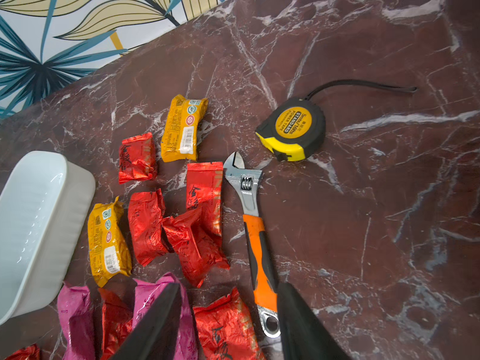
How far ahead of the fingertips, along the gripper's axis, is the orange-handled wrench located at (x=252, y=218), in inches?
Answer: Approx. 5.5 inches.
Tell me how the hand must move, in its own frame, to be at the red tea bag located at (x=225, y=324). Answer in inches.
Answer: 0.1 inches left / 5.4 inches down / 2.5 inches forward.
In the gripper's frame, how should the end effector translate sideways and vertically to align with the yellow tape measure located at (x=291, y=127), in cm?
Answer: 7.4 centimeters right / 3.0 centimeters up.
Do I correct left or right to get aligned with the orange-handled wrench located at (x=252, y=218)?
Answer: Right.
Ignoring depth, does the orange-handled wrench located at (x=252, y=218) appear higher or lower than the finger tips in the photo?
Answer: Higher.
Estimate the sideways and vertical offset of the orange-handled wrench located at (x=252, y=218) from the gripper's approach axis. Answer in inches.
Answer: 1.2 inches right / 2.6 inches down.
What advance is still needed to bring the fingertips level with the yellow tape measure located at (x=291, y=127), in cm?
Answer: Approx. 17.6 centimeters.
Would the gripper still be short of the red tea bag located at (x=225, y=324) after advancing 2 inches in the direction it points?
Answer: Yes.
